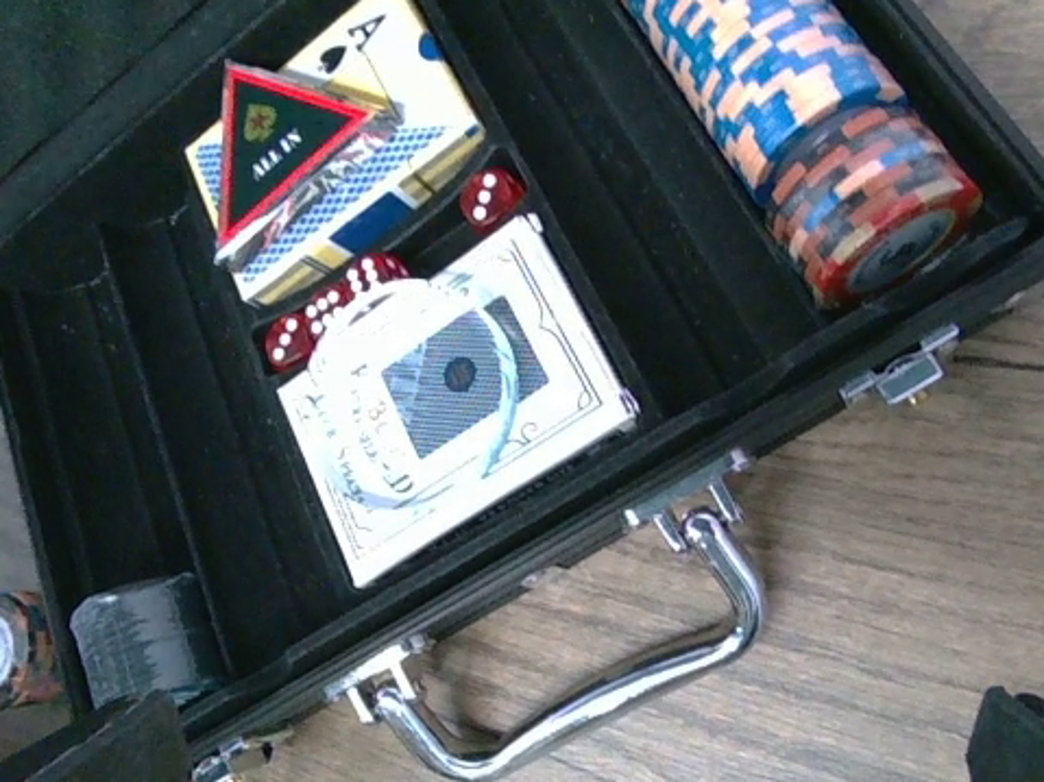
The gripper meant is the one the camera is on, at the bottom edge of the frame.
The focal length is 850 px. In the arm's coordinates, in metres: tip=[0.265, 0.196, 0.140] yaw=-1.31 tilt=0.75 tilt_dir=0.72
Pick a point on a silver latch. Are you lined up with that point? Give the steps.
Silver latch: at (907, 380)
Where the gripper would land if it went straight down: (773, 686)
Gap right in the picture ≈ 0.037 m
Gap up in the picture ≈ 0.066 m
Picture right, in the arm's axes = (cos(yaw), sin(yaw)) = (cos(-1.31), sin(-1.31)) = (0.258, -0.966)
Picture up, in the arm's axes = (-sin(yaw), cos(yaw)) = (0.966, 0.258)
Move = gap right × picture right + gap up × picture up = 0.037 × (0.258, -0.966) + 0.066 × (0.966, 0.258) = (0.073, -0.019) m
Goal = tip + move = (0.265, 0.196) + (0.073, -0.019) = (0.338, 0.177) m
Distance to move = √(0.073² + (-0.019)²) = 0.075 m
Lined up (within 0.02 m)? 0.075 ≥ 0.02, so no
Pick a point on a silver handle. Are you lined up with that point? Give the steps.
Silver handle: at (689, 656)
Where the gripper would land if it went straight down: (773, 686)
Gap right in the picture ≈ -0.018 m
Gap up in the picture ≈ 0.007 m
Picture right, in the arm's axes = (cos(yaw), sin(yaw)) = (cos(-1.31), sin(-1.31)) = (0.258, -0.966)
Picture up, in the arm's axes = (-sin(yaw), cos(yaw)) = (0.966, 0.258)
Move = gap right × picture right + gap up × picture up = -0.018 × (0.258, -0.966) + 0.007 × (0.966, 0.258) = (0.002, 0.019) m
Goal = tip + move = (0.265, 0.196) + (0.002, 0.019) = (0.267, 0.215) m
Distance to move = √(0.002² + 0.019²) = 0.019 m
Lined up (within 0.02 m)? 0.019 < 0.02, so yes
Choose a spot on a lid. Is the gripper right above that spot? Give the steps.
Lid: at (7, 25)
Where the gripper would land if it went straight down: (773, 686)
Gap right in the picture ≈ -0.206 m
Gap up in the picture ≈ 0.193 m
Picture right, in the arm's axes = (cos(yaw), sin(yaw)) = (cos(-1.31), sin(-1.31)) = (0.258, -0.966)
Picture up, in the arm's axes = (-sin(yaw), cos(yaw)) = (0.966, 0.258)
Move = gap right × picture right + gap up × picture up = -0.206 × (0.258, -0.966) + 0.193 × (0.966, 0.258) = (0.133, 0.249) m
Goal = tip + move = (0.265, 0.196) + (0.133, 0.249) = (0.398, 0.445) m
Distance to move = √(0.133² + 0.249²) = 0.282 m
Lined up (within 0.02 m)? 0.282 ≥ 0.02, so no
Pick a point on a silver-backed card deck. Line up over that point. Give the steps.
Silver-backed card deck: at (487, 380)
Where the gripper would land if it went straight down: (773, 686)
Gap right in the picture ≈ -0.063 m
Gap up in the picture ≈ 0.076 m
Picture right, in the arm's axes = (cos(yaw), sin(yaw)) = (cos(-1.31), sin(-1.31)) = (0.258, -0.966)
Picture up, in the arm's axes = (-sin(yaw), cos(yaw)) = (0.966, 0.258)
Move = gap right × picture right + gap up × picture up = -0.063 × (0.258, -0.966) + 0.076 × (0.966, 0.258) = (0.057, 0.080) m
Goal = tip + move = (0.265, 0.196) + (0.057, 0.080) = (0.322, 0.276) m
Distance to move = √(0.057² + 0.080²) = 0.098 m
Lined up to begin with (within 0.02 m)? 0.098 ≥ 0.02, so no
